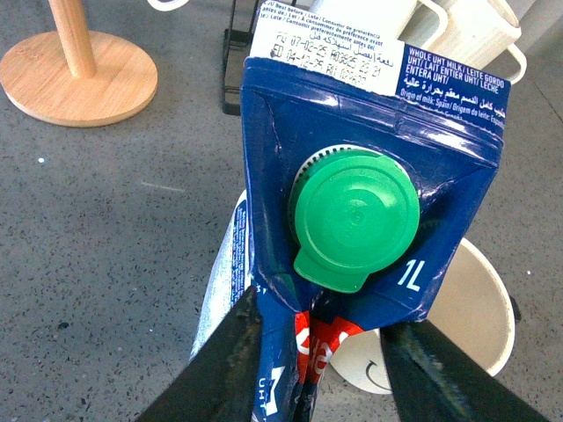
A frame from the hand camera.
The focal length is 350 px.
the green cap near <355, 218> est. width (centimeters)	2.8
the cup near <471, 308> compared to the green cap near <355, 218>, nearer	green cap
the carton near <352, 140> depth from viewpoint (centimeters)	8.2
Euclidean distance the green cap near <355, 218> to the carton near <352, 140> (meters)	0.018
